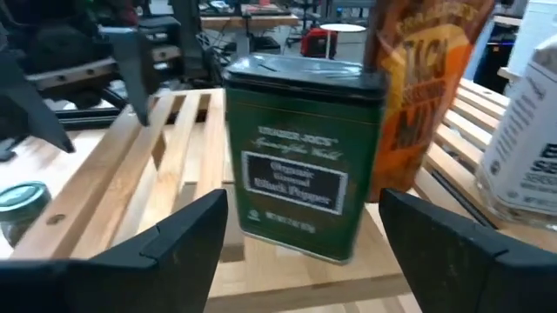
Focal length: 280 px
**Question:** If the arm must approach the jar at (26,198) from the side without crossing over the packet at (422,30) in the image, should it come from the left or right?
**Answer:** left

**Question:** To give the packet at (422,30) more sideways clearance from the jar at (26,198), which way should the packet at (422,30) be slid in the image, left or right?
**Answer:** right

